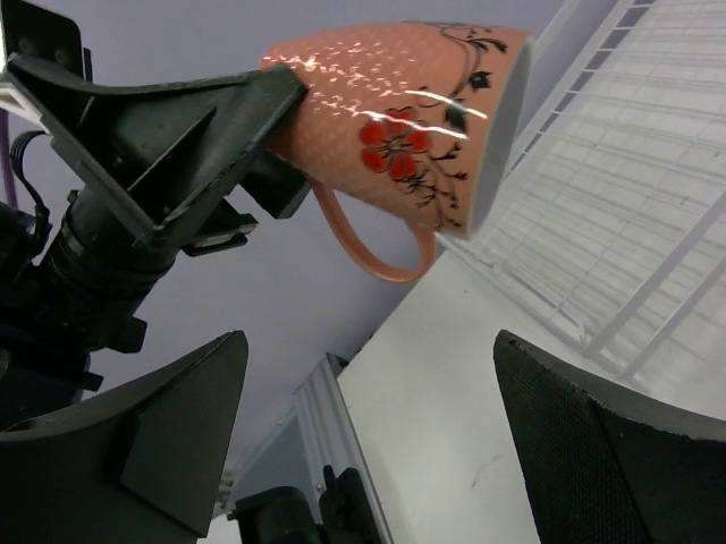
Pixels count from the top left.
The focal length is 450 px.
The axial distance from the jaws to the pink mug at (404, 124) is 5.1 cm.
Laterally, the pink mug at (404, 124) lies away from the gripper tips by 1.2 cm right.
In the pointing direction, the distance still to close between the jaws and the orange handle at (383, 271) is 6.0 cm.
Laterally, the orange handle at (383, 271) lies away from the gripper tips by 0.7 cm right.
